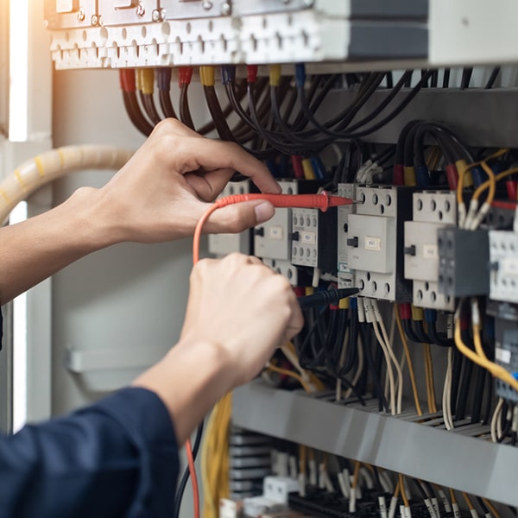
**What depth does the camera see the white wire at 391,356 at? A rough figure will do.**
45 in.

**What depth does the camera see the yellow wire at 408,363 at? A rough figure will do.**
45 in.

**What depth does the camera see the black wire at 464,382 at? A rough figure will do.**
44 in.

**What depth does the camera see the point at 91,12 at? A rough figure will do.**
42 in.

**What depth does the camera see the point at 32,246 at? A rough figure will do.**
43 in.

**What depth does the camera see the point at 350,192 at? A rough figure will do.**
43 in.

